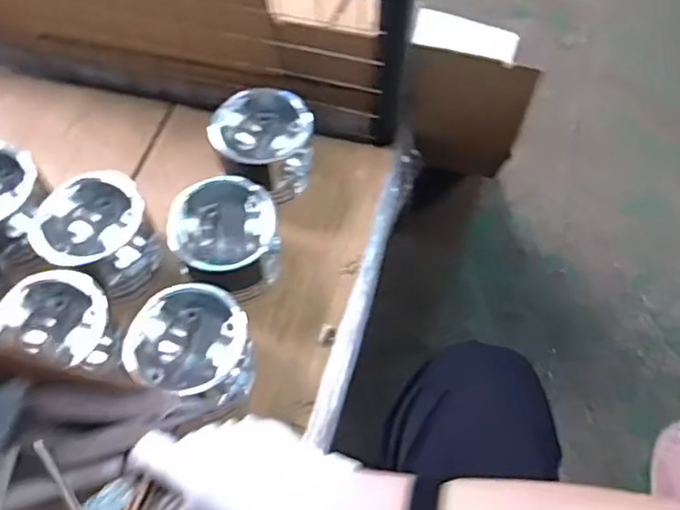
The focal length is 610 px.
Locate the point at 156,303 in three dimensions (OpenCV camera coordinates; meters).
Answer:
(-0.181, 0.048, 0.606)

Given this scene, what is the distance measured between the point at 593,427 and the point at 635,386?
9.6cm

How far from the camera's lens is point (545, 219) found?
3.587ft

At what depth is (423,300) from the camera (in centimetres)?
104.5

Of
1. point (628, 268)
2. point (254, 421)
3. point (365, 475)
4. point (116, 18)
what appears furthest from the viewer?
point (628, 268)

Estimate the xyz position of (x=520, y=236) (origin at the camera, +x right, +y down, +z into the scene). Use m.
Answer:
(0.319, -0.034, 1.083)

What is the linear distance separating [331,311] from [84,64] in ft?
1.758

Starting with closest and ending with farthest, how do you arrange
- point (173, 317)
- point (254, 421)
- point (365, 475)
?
point (365, 475), point (254, 421), point (173, 317)

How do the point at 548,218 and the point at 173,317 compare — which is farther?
the point at 548,218

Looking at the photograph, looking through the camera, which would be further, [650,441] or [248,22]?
[650,441]

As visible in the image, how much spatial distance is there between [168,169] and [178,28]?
0.584ft

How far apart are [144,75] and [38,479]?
605 millimetres

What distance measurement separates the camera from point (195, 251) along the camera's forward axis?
2.112 ft

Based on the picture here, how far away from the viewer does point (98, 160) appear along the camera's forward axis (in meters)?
0.782

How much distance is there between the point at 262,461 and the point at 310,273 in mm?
352

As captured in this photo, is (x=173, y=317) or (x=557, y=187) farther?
(x=557, y=187)

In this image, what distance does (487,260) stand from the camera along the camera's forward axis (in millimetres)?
1062

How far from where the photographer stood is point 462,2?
1.470 metres

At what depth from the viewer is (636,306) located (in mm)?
1025

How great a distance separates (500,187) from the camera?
1.102 m

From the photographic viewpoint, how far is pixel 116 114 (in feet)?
2.817

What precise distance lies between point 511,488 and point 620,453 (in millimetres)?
631

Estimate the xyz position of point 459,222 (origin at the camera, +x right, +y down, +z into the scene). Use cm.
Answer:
(21.1, -5.8, 108.5)
